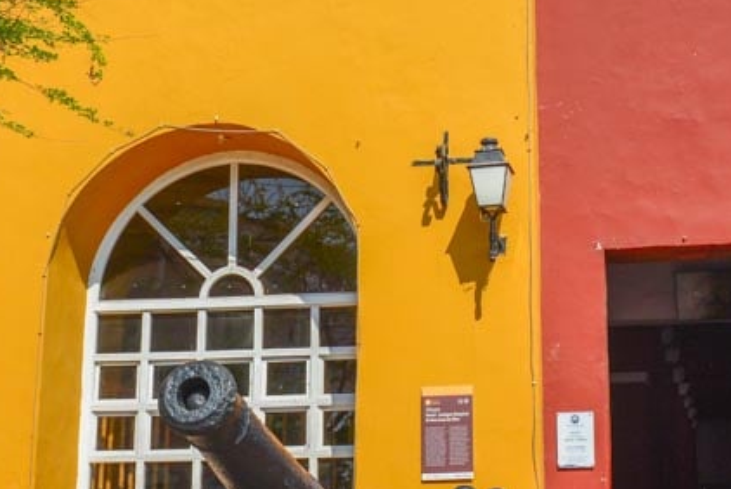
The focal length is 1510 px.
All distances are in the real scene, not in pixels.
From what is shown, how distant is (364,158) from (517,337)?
1619 millimetres

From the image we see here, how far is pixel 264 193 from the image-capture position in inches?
438

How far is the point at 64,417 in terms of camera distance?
10.8 meters

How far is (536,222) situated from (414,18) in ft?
5.52

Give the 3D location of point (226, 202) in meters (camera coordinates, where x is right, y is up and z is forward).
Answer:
(-1.02, 0.32, 11.21)

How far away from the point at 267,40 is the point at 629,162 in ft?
8.81

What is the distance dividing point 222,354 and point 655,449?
6932mm

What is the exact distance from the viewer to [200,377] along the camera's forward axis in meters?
6.24

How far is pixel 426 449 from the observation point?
9797 mm

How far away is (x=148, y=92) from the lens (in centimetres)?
1075

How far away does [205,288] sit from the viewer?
11051 mm

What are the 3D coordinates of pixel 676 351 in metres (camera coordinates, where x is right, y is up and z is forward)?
(3.14, -1.08, 15.17)

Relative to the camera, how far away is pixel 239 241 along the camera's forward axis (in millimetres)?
11091

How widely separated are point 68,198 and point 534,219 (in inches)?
128

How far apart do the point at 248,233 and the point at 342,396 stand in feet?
4.68

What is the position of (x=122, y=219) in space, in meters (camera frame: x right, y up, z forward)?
(-1.79, 0.19, 11.36)

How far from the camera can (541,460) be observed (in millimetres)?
9702

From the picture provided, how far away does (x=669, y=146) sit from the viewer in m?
10.1
